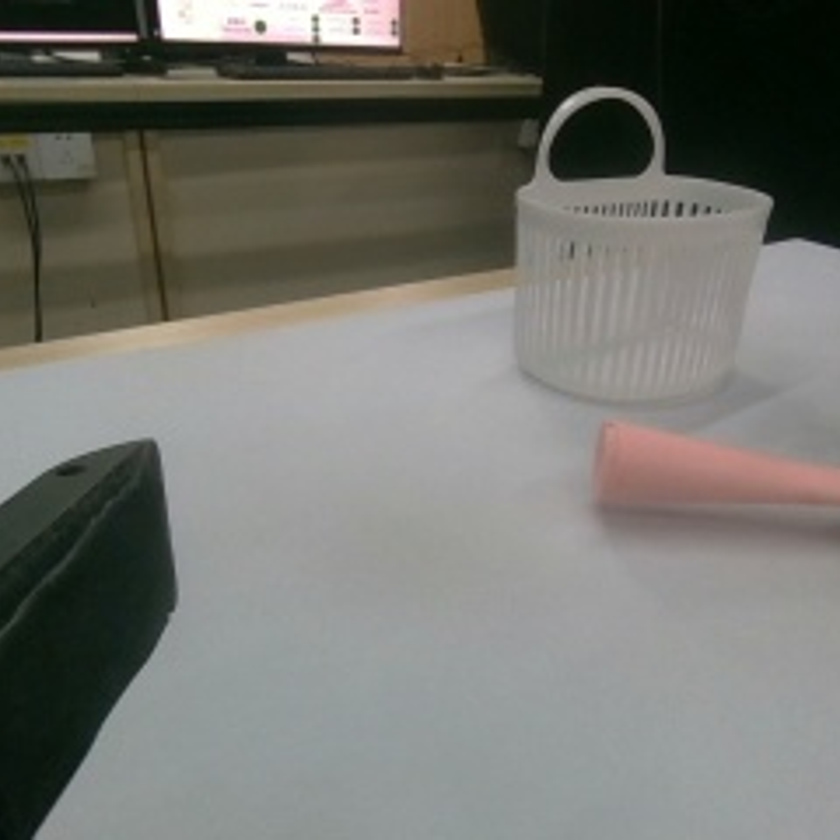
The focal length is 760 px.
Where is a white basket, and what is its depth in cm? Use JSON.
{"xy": [638, 278], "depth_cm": 34.5}
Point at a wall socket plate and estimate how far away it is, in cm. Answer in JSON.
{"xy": [36, 159], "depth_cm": 125.7}
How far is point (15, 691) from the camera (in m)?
0.06
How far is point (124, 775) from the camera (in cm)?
18.6
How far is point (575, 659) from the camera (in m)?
0.23
